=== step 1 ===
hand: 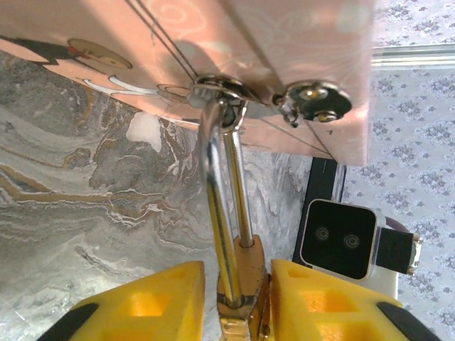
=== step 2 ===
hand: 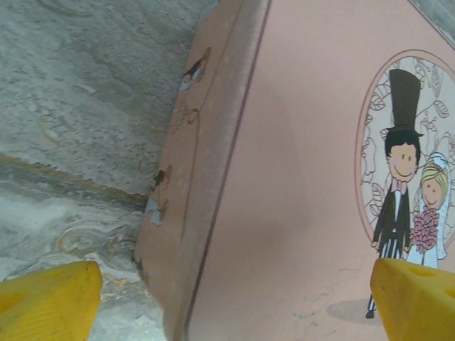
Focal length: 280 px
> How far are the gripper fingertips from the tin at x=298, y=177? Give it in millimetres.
42
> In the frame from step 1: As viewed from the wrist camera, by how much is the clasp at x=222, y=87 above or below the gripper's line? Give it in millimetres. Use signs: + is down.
-62
